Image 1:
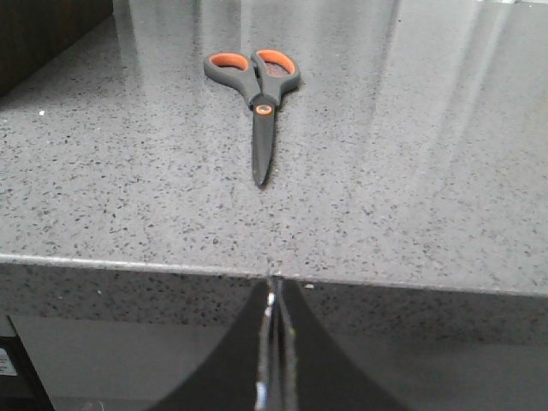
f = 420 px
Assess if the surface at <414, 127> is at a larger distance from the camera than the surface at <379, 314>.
Yes
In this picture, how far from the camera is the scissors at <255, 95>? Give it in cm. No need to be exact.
About 31 centimeters
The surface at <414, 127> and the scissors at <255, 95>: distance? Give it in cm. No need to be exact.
About 12 centimeters
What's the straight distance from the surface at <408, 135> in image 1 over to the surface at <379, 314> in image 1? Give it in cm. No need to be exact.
About 15 centimeters
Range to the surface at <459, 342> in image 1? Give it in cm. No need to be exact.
About 20 centimeters
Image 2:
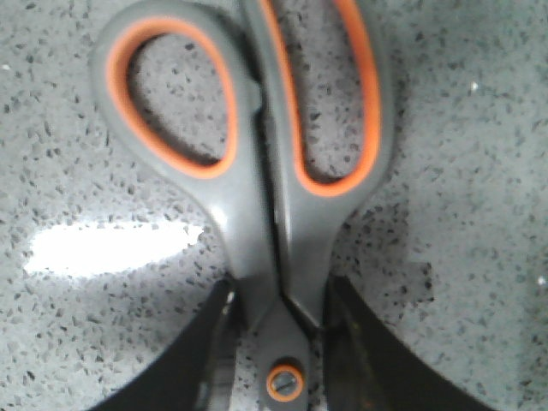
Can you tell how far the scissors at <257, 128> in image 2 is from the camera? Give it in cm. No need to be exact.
About 12 centimeters
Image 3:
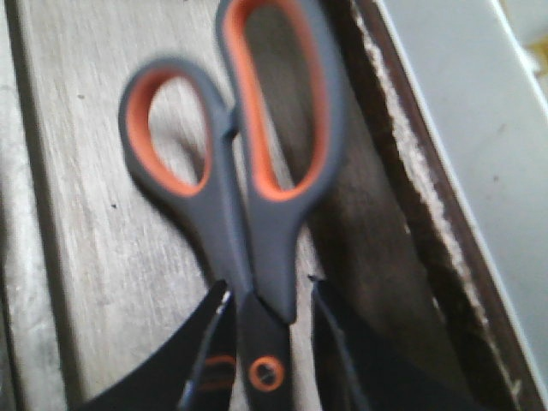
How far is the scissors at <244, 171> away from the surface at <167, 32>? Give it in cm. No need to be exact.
About 10 centimeters
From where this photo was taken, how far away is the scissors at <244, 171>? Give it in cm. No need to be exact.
About 11 centimeters
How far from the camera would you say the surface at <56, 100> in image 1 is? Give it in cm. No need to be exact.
About 29 centimeters
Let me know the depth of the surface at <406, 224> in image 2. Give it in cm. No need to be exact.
About 13 centimeters
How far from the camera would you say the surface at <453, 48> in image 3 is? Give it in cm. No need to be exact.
About 10 centimeters
